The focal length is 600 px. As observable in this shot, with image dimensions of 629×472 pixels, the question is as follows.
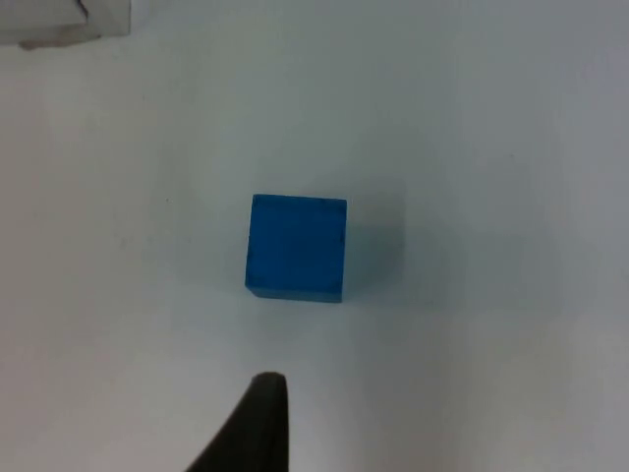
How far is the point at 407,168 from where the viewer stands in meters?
0.367

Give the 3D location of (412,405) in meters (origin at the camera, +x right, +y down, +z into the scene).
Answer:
(0.055, 0.085, 0.336)

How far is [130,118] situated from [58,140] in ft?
0.154

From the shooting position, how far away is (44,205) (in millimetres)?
373

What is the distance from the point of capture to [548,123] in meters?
0.369

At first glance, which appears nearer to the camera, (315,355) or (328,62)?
(315,355)

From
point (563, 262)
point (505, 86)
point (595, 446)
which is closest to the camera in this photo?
point (595, 446)

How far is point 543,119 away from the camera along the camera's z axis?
370 millimetres

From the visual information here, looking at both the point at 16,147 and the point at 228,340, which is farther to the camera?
the point at 16,147

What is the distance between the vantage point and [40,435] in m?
0.342

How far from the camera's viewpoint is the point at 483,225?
1.170 feet

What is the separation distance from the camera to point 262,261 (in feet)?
1.006

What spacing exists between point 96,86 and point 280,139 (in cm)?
12.5

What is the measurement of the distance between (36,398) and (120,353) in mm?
53

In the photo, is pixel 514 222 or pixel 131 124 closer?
pixel 514 222

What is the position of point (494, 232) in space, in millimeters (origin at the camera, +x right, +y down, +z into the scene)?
(107, -12, 355)

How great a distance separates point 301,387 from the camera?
341 millimetres

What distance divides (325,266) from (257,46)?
17.1cm

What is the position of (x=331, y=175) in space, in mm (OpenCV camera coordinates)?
(11, -48, 368)

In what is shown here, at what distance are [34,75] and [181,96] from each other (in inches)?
3.87

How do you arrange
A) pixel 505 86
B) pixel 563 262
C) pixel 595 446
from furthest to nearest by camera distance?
1. pixel 505 86
2. pixel 563 262
3. pixel 595 446

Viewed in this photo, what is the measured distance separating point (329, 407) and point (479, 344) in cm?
9.2

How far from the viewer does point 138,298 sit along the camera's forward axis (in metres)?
0.357
